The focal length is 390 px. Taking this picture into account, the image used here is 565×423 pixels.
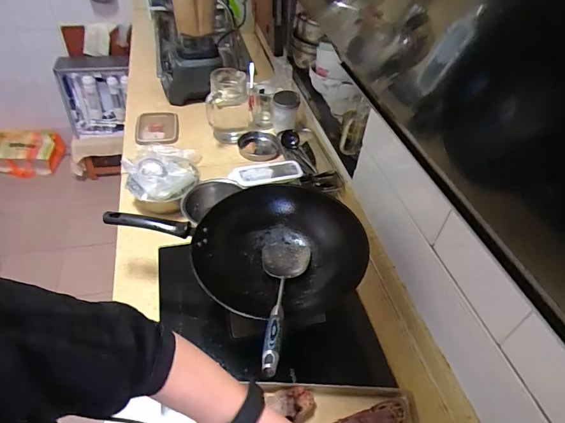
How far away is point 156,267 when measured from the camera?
2.830ft

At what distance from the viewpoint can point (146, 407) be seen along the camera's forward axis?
82.9 centimetres

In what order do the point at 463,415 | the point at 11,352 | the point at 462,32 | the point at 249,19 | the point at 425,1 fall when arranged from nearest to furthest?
the point at 11,352 < the point at 463,415 < the point at 462,32 < the point at 425,1 < the point at 249,19

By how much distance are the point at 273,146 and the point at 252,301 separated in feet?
1.951

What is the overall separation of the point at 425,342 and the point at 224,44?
1.387 metres

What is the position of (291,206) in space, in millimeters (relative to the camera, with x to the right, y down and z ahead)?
(18, -10, 821)

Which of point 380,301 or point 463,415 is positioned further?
point 380,301

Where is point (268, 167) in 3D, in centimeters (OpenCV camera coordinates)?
(-3.6, -11.5, 102.9)

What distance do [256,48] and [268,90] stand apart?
0.491 metres

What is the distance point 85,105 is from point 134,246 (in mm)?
1349

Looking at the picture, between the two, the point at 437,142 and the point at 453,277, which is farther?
the point at 437,142

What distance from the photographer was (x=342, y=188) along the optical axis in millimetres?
1032

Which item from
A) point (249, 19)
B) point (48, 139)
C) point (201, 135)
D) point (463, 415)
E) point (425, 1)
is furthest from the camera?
point (48, 139)

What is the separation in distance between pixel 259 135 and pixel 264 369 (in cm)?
87.5

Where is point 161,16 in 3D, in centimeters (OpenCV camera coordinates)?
(-55.6, -89.1, 178.9)

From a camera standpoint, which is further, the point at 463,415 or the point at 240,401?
the point at 463,415

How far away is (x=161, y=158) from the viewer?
97.2 centimetres

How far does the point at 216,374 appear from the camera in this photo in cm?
41.9

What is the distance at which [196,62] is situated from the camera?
1268 mm

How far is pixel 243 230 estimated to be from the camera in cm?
80.1

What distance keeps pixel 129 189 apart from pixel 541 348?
86.6cm

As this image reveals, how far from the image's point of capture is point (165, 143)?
3.867 ft

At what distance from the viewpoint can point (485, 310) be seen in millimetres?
617
